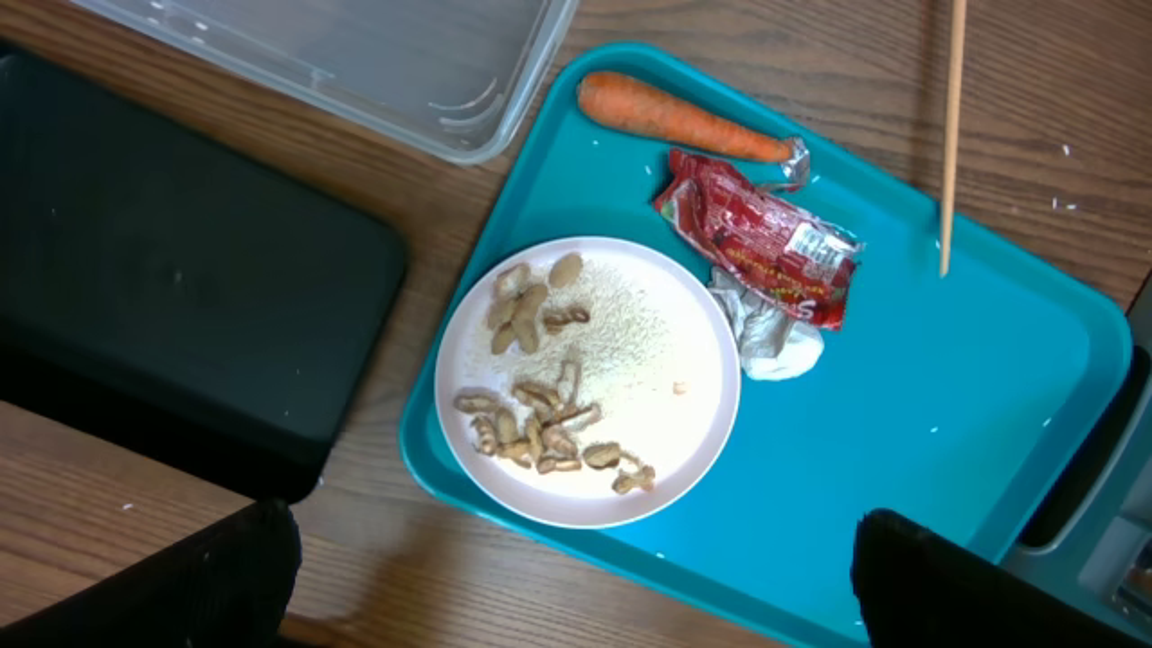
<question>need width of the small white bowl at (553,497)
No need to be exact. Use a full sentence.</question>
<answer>The small white bowl at (553,497) has a width of 187 millimeters.</answer>
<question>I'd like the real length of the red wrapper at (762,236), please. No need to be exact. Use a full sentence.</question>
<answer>The maximum extent of the red wrapper at (762,236) is roughly 122 millimeters.</answer>
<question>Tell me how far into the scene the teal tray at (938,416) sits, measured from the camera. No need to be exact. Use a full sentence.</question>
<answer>The teal tray at (938,416) is at a depth of 394 millimeters.</answer>
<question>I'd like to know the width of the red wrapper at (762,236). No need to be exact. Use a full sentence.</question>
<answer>The physical width of the red wrapper at (762,236) comes out to 55 millimeters.</answer>
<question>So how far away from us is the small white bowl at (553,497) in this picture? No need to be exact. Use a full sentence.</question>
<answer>The photo places the small white bowl at (553,497) at a depth of 383 millimeters.</answer>
